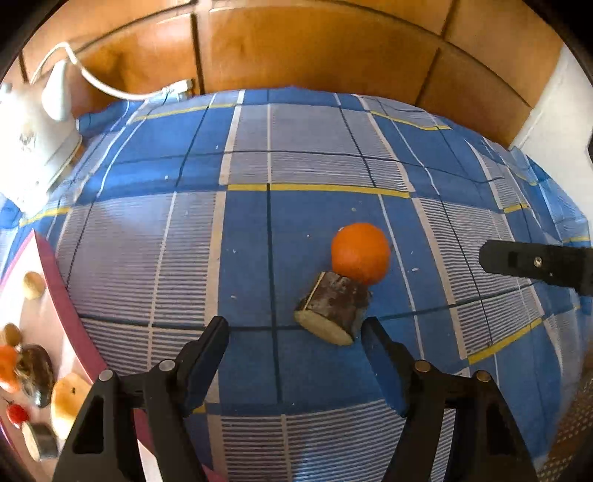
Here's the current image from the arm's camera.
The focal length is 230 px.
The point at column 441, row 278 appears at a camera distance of 15 cm.
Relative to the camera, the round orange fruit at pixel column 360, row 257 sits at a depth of 12 cm.
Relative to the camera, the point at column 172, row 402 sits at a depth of 5 cm.
